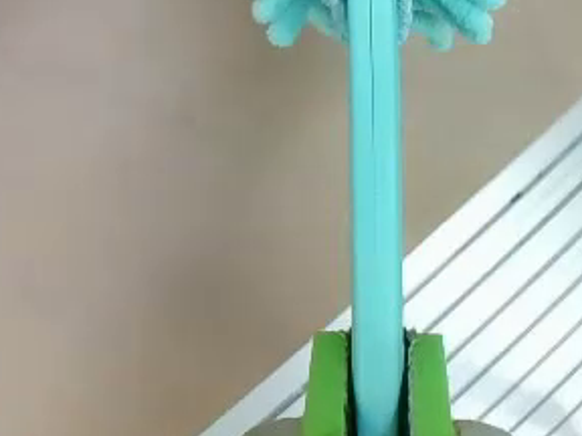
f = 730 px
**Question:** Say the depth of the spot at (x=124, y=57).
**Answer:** 34.4 cm

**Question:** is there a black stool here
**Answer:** No

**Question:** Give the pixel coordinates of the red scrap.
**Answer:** I can't see the red scrap here.

